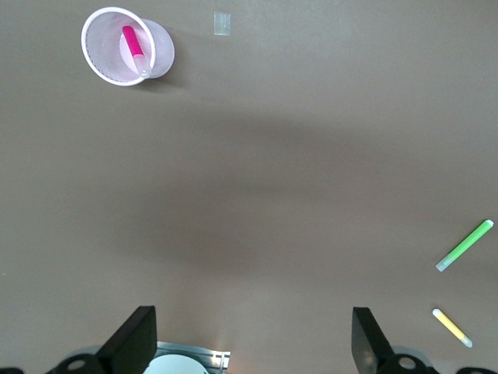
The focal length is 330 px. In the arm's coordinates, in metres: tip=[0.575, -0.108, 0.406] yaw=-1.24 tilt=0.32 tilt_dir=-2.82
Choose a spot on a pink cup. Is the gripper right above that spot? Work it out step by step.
Pink cup: pixel (163, 52)
Spot straight below the gripper: (269, 127)
Error right in the image ≈ -0.143 m
Error up in the image ≈ 0.119 m
Image right, in the arm's axes = (cos(yaw), sin(yaw)) = (cos(-1.24), sin(-1.24)) = (0.325, -0.946)
Image up, in the arm's axes = (-sin(yaw), cos(yaw)) = (0.946, 0.325)
Move = error right · image right + error up · image up = -0.143 · (0.325, -0.946) + 0.119 · (0.946, 0.325) = (0.066, 0.174) m
Goal = tip + move = (0.575, -0.108) + (0.066, 0.174) = (0.641, 0.066) m
Length of the move = √(0.066² + 0.174²) = 0.186 m
Lined up (within 0.02 m)? 0.186 ≥ 0.02, so no
